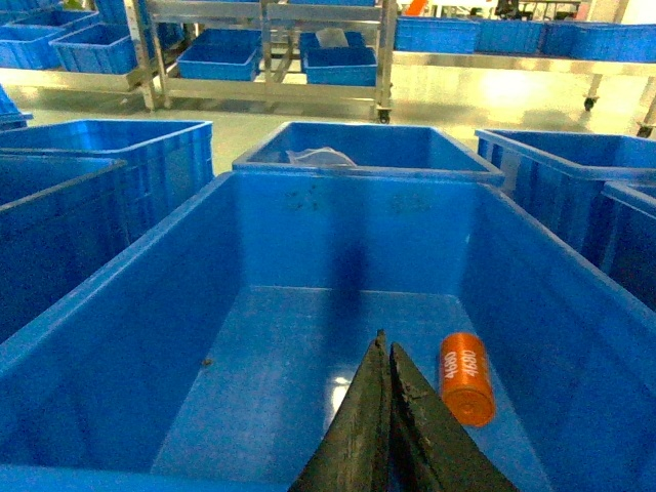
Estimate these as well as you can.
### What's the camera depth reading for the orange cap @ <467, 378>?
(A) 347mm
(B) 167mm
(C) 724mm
(A) 347mm

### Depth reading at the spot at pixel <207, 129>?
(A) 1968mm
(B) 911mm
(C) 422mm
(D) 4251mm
(B) 911mm

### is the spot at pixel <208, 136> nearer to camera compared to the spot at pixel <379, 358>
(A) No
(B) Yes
(A) No

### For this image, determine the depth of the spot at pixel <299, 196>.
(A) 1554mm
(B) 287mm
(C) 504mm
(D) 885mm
(C) 504mm

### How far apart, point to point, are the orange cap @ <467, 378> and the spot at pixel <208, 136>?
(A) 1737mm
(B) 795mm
(B) 795mm

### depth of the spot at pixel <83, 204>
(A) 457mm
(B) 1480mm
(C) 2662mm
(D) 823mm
(A) 457mm

